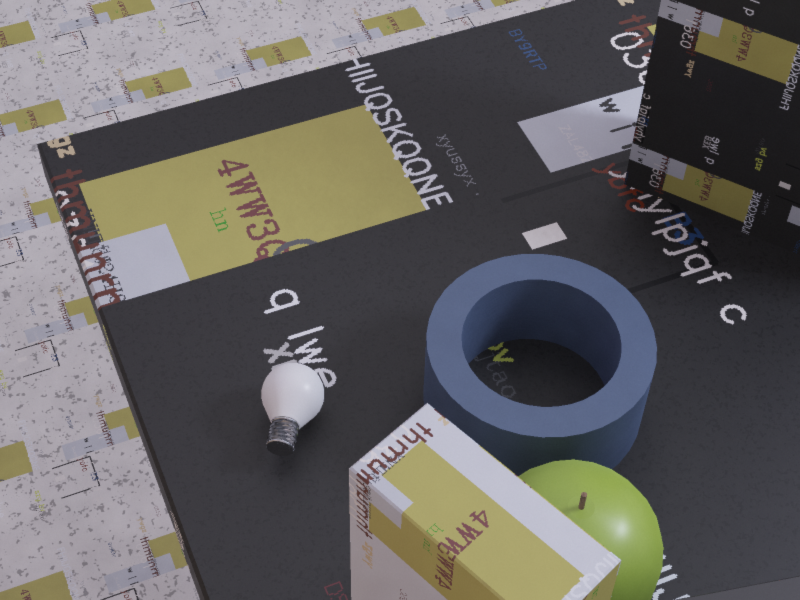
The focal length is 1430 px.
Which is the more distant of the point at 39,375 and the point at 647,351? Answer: The point at 39,375 is more distant.
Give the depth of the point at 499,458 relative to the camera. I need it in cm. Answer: 66.7cm.
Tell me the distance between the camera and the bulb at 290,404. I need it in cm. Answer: Roughly 68.3cm from the viewpoint.
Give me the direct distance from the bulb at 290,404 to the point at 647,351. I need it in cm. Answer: Best guess: 17.1cm.
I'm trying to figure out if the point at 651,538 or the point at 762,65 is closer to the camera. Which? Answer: Closer: the point at 651,538
